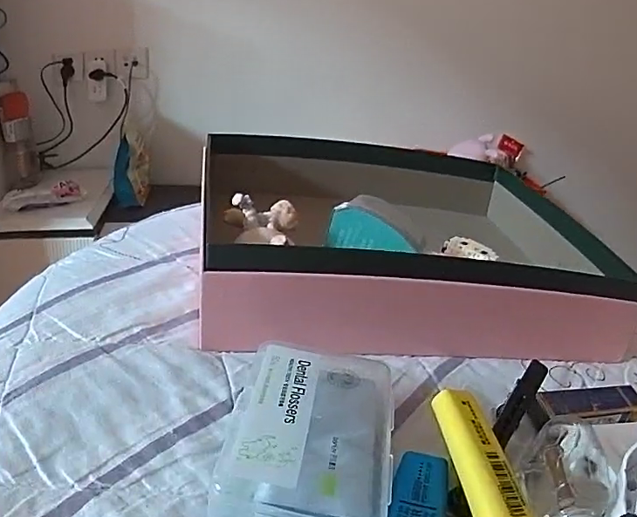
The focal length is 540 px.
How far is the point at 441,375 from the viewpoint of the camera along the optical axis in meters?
0.28

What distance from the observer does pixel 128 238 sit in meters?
0.37

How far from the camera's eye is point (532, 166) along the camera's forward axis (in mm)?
1598

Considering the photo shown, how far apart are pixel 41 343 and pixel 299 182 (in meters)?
0.29

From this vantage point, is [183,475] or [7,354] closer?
[183,475]

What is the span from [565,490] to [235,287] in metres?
0.18

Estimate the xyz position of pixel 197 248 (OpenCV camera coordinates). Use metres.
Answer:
(-0.084, -0.008, 0.373)

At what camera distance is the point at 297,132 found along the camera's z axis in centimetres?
146.0

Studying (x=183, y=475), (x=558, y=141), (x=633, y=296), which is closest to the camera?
(x=183, y=475)

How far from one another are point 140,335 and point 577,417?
0.767ft

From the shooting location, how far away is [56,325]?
26.4 centimetres

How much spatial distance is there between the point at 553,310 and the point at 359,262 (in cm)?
12.6

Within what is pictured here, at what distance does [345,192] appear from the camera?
1.617 ft

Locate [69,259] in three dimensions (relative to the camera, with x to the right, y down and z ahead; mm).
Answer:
(-168, -4, 341)

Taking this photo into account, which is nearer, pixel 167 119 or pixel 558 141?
pixel 167 119

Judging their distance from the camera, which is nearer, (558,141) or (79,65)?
(79,65)

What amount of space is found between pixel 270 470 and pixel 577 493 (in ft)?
0.43

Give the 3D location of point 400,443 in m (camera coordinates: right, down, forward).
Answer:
(0.038, 0.079, 0.227)

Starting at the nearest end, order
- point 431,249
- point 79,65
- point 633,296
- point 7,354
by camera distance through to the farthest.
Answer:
point 7,354
point 633,296
point 431,249
point 79,65

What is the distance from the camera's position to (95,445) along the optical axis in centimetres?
19.4

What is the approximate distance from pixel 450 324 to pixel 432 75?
1.31m

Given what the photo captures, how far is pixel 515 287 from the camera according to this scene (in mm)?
287

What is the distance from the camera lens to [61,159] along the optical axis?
134.6 cm
